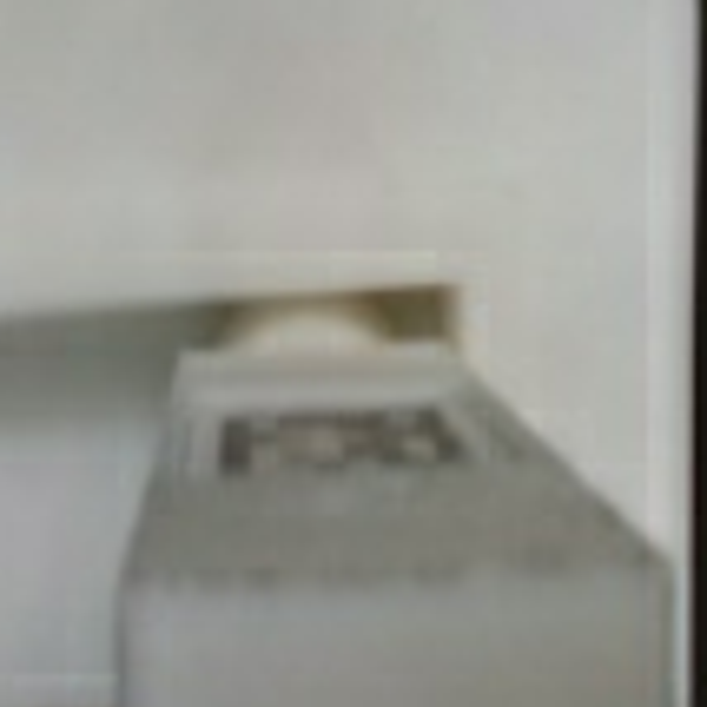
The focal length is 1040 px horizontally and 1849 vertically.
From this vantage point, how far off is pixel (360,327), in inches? 5.0 in from the camera.
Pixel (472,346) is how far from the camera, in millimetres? Somewhere near 123 mm.
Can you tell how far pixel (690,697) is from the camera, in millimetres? It's about 161 mm away.
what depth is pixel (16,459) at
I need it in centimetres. Roughly 14.8 cm.
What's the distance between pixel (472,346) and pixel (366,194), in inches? Estimated: 0.6 in.
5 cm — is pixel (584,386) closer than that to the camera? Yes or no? No
